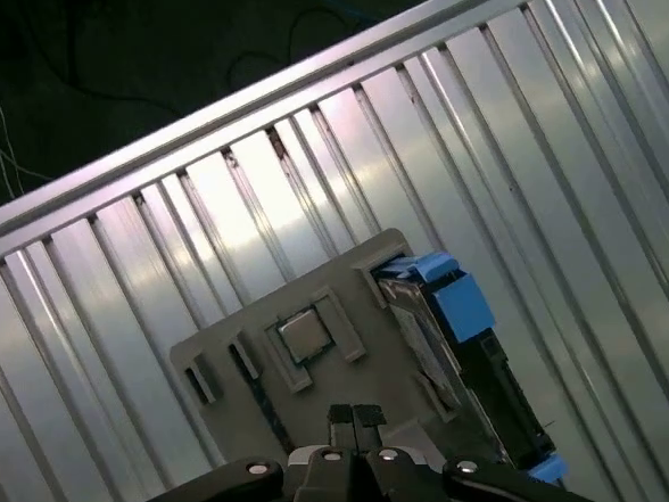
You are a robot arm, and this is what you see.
What's the distance from my viewpoint to the spot at pixel (224, 378)?
a: 34.9 centimeters b: 22.0 centimeters c: 55.3 centimeters d: 87.8 centimeters
Answer:
a
What's the distance from my viewpoint to the spot at pixel (220, 444)?
a: 64.5 centimeters b: 18.8 centimeters c: 119.6 centimeters d: 34.8 centimeters
Answer:
d
What's the distance from my viewpoint to the spot at pixel (25, 83)?
a: 81.0 centimeters b: 116.3 centimeters c: 56.4 centimeters d: 39.3 centimeters
Answer:
b
What's the distance from my viewpoint to the spot at pixel (649, 63)?
a: 83.4 centimeters b: 18.2 centimeters c: 39.0 centimeters d: 178.7 centimeters
Answer:
c
What's the distance from my viewpoint to the spot at pixel (361, 162)?
a: 75.9 centimeters b: 37.0 centimeters
Answer:
b
What's the distance from my viewpoint to the spot at pixel (397, 410)?
a: 35.6 centimeters b: 24.4 centimeters
Answer:
a
